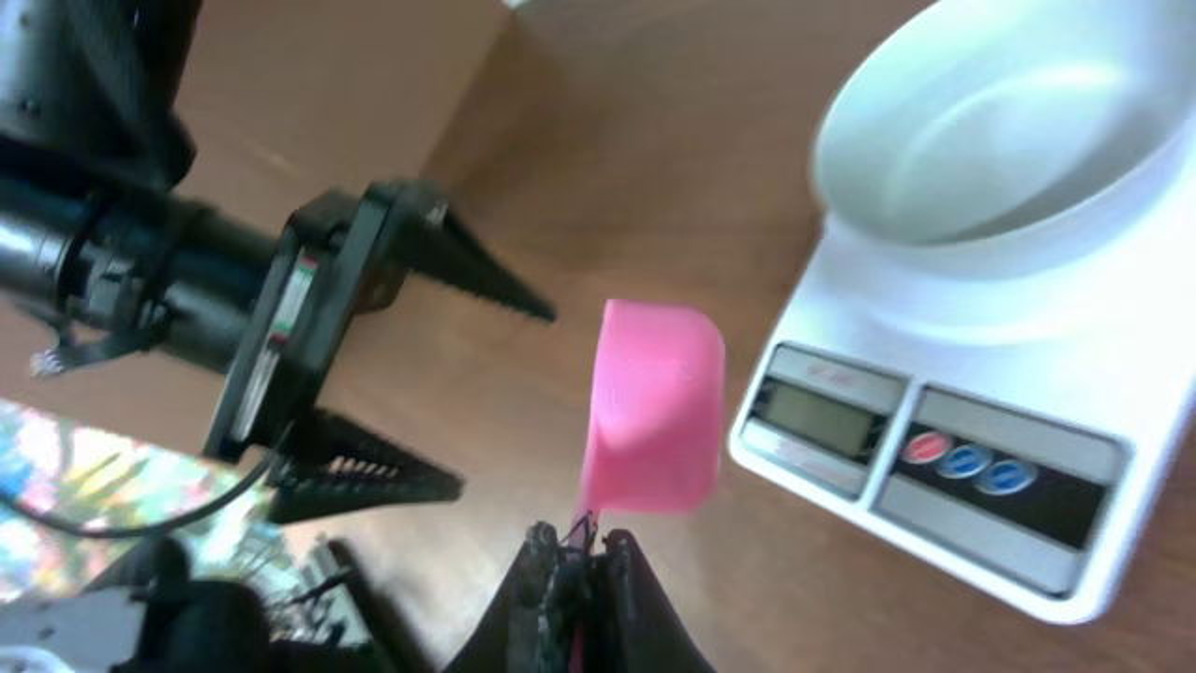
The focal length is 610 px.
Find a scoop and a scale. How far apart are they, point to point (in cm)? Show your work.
Scoop: at (649, 468), depth ≈ 10.6 cm
Scale: at (965, 410), depth ≈ 22.9 cm
Gap across the image ≈ 13.2 cm
Depth gap = 22.9 - 10.6 = 12.3 cm
Straight-line distance = sqrt(gap across the image^2 + depth gap^2) = sqrt(13.2^2 + 12.3^2) = 18.0 cm
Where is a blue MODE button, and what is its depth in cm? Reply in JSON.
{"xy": [1011, 475], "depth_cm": 21.0}
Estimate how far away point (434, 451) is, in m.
0.531
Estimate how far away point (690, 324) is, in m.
0.113
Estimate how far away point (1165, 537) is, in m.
0.192
